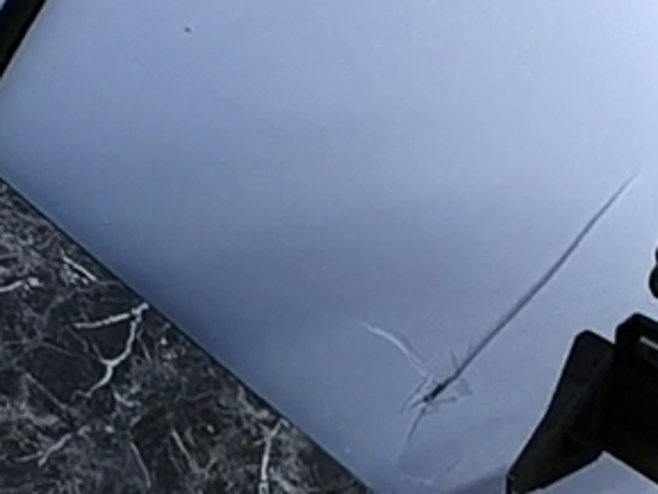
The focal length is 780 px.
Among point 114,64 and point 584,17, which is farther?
point 114,64

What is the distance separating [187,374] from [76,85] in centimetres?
33.9

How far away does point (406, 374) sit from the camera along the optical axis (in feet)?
2.611

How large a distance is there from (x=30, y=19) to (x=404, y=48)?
396 mm

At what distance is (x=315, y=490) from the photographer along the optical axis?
26.92 inches

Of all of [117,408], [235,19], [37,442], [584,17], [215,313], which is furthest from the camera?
[215,313]

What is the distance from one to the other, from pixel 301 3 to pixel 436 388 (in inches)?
16.08

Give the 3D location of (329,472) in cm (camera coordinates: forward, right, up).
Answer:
(72.6, 0.2, -21.4)

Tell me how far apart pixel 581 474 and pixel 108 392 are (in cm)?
49.7

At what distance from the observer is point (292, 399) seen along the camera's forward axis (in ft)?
2.705

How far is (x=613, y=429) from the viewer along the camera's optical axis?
349 mm

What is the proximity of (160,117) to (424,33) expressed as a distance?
0.280 metres

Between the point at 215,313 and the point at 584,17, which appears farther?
the point at 215,313

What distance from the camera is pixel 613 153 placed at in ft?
2.328

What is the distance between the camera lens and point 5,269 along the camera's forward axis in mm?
637

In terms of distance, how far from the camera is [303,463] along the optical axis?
709 mm

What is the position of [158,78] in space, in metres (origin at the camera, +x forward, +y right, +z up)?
(0.779, -0.172, 0.175)

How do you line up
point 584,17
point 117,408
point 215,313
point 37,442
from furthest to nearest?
point 215,313, point 584,17, point 117,408, point 37,442

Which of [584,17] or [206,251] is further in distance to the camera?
[206,251]

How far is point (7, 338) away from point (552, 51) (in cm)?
54.1

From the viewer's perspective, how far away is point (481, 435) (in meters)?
0.798

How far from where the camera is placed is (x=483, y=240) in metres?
0.752

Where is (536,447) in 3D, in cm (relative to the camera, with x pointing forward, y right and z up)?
(31.3, 8.8, -8.2)
